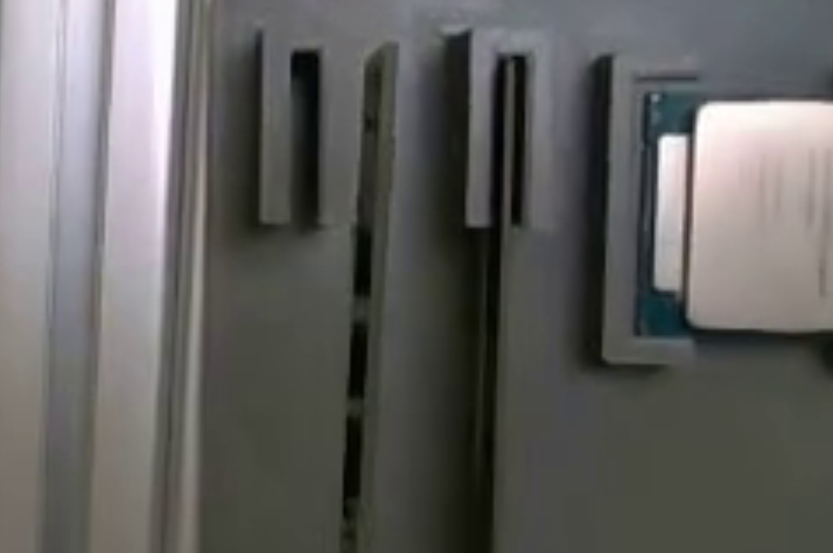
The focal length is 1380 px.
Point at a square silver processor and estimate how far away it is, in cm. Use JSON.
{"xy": [796, 176], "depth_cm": 25.0}
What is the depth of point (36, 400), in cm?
27.3
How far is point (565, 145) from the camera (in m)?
0.26
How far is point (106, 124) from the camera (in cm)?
26.8
